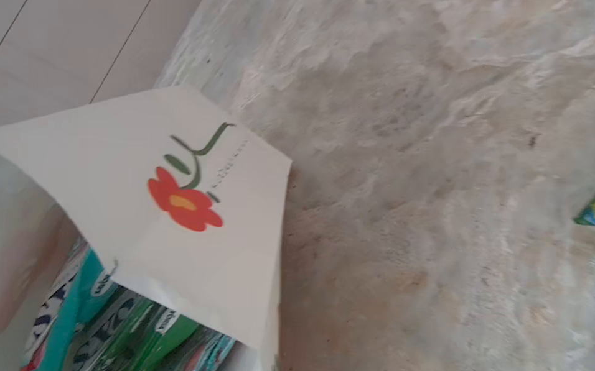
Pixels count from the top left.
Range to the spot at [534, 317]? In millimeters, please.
218
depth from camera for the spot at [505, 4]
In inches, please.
11.7
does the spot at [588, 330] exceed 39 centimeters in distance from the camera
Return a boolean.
False
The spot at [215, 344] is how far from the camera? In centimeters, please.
29.9
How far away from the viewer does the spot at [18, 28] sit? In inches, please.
25.9
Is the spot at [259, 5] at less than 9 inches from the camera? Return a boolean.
False
